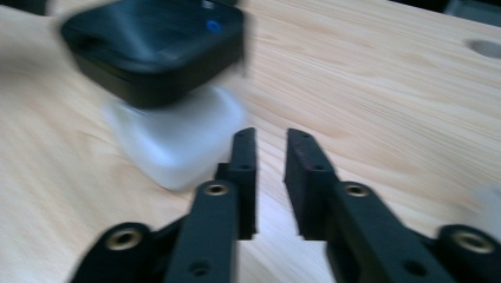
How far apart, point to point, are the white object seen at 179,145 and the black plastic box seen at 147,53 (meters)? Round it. 0.05
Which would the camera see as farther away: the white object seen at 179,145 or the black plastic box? white object
